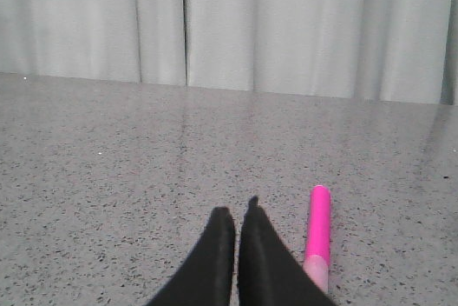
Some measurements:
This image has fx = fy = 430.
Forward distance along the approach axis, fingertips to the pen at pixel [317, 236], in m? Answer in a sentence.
Measured along the approach axis, the fingertips are short of the pen at pixel [317, 236] by 0.139 m.
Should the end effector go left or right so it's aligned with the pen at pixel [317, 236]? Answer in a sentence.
From the hand's current position, the pen at pixel [317, 236] is to the right.
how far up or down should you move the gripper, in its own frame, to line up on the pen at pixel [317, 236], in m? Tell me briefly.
Move 0.101 m down.
